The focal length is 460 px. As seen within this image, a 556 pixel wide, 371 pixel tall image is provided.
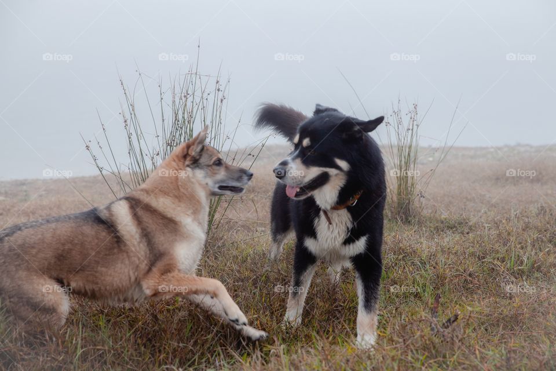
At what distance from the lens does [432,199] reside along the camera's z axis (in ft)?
33.3

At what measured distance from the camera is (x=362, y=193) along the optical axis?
4.04 meters

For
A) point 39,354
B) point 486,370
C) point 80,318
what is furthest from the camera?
point 80,318

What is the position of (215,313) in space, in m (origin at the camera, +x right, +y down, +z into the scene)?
(-0.50, 1.01, 3.61)

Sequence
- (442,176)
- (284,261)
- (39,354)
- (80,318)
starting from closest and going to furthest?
(39,354) < (80,318) < (284,261) < (442,176)

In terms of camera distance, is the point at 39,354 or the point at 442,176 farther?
the point at 442,176

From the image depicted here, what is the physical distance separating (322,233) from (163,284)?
148cm

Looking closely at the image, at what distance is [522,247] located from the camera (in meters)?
6.00

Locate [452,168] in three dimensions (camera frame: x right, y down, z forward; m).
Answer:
(6.38, -0.63, 16.70)

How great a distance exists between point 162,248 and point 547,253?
5.01 m

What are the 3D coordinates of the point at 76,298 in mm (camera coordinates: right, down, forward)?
(-1745, 974, 3939)

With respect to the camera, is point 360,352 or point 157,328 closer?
point 360,352

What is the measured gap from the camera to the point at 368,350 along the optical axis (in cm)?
305

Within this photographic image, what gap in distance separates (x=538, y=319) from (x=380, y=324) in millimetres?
1319

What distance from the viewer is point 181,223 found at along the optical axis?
3.76 meters

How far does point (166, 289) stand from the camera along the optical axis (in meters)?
3.46

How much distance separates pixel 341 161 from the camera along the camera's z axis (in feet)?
12.8

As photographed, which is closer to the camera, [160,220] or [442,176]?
[160,220]

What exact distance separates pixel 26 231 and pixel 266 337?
2025mm

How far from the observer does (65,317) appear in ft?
11.1

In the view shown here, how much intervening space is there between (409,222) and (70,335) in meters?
5.49

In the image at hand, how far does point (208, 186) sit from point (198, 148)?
0.35 metres

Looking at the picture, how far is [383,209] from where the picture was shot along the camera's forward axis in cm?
426
